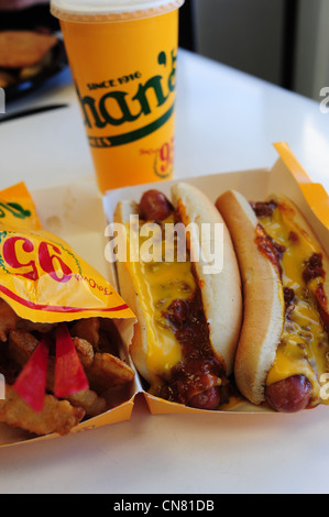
Judging by the image, how wide do you think the hot dog sausage near (289,394) is? Approximately 25 mm.
what is distance between the hot dog sausage near (289,394) and the hot dog bun near (185,275) Approximately 106 mm.
